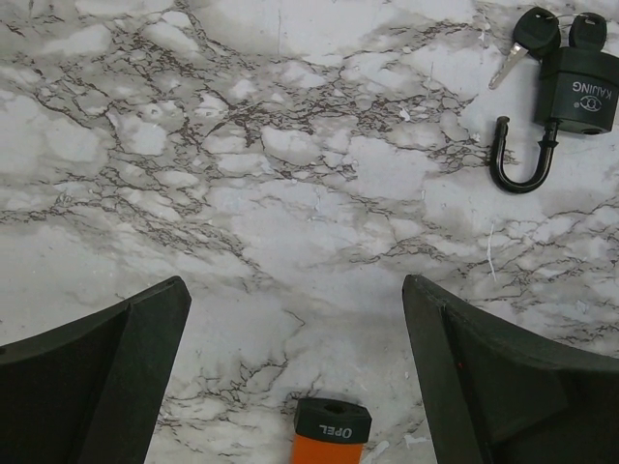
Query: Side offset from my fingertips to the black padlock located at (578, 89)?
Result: Right 19 cm
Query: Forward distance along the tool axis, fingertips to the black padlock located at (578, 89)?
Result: ~15 cm
